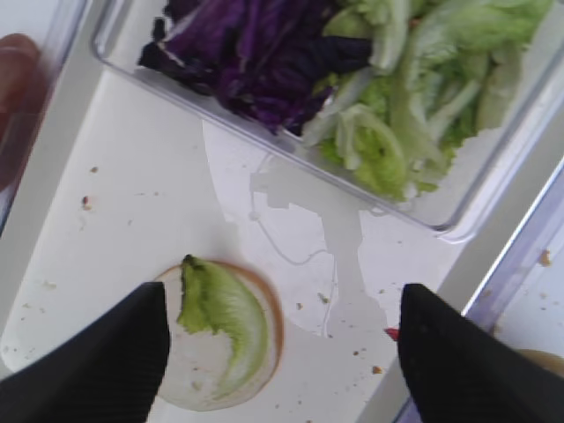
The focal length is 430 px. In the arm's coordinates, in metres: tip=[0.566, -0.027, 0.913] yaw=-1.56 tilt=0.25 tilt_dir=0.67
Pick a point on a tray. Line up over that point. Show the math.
Tray: at (488, 160)
Going straight down, the gripper lands at: (317, 212)
Gap right in the picture: about 0.093 m
Gap up in the picture: about 0.032 m
Picture right, in the arm's axes = (cos(yaw), sin(yaw)) = (cos(-1.56), sin(-1.56)) = (0.011, -1.000)
Picture up, in the arm's axes = (-sin(yaw), cos(yaw)) = (1.000, 0.011)
Move = gap right * picture right + gap up * picture up = 0.093 * (0.011, -1.000) + 0.032 * (1.000, 0.011) = (0.033, -0.093) m
Goal = tip + move = (0.566, -0.027) + (0.033, -0.093) = (0.599, -0.120) m
Distance to move = sqrt(0.033^2 + (-0.093)^2) = 0.099 m
Lined up before the move (within 0.02 m)? 0.099 >= 0.02, so no
